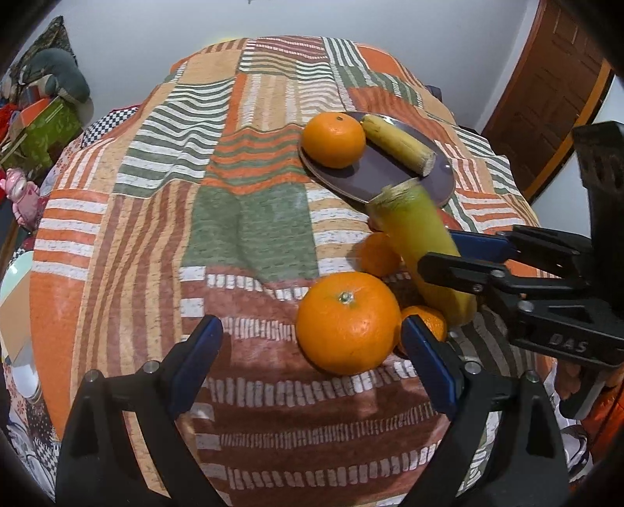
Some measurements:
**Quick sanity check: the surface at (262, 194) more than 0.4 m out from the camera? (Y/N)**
N.

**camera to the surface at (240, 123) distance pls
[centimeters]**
Close to 28.4 cm.

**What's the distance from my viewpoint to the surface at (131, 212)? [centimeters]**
I'd say 19.6 cm.

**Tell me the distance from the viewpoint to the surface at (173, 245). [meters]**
Maybe 0.162 m.

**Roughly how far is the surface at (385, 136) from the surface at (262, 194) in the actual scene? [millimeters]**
165 mm or so.

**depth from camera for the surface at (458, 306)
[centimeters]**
Close to 13.4 cm.

